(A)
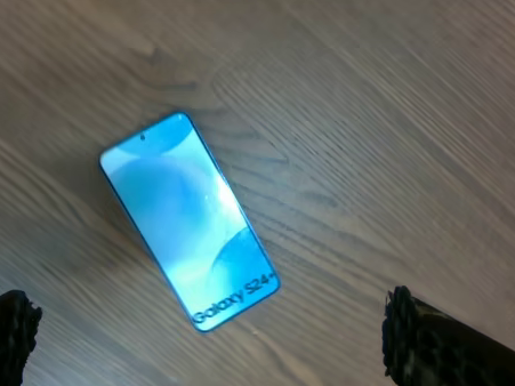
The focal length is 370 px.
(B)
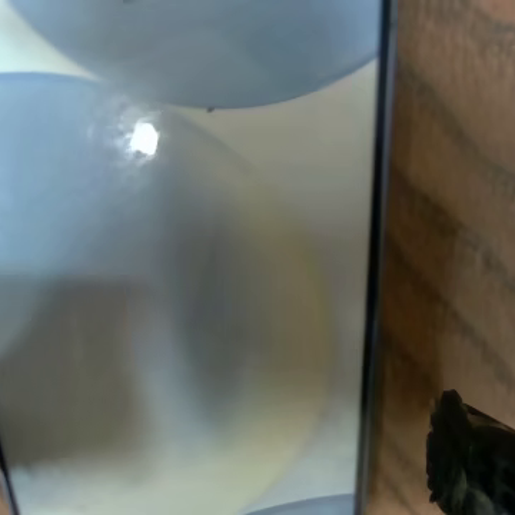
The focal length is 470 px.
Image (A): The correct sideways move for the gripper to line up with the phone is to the left.
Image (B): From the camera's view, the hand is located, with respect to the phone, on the right.
